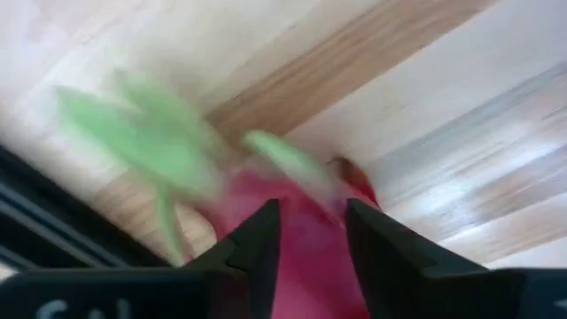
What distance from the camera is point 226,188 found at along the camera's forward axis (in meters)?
0.177

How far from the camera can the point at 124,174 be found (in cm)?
18.2

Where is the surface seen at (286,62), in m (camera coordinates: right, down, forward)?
(0.000, -0.050, 0.143)

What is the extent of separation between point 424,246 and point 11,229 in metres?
0.262

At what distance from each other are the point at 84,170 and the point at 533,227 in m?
0.302

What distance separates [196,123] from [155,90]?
2.7 centimetres

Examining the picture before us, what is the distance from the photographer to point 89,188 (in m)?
0.189

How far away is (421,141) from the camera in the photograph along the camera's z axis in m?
0.163

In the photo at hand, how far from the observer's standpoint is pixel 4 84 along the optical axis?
15.2 cm

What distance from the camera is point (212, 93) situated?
0.499ft

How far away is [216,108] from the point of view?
0.156m

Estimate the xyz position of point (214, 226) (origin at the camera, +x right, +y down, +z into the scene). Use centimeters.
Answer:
(-4.9, 4.3, 19.5)

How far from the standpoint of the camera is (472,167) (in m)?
0.171

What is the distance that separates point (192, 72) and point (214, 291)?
13.1 centimetres

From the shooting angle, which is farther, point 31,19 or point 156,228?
point 156,228

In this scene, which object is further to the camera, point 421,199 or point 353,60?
point 421,199

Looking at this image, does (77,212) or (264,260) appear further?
(77,212)
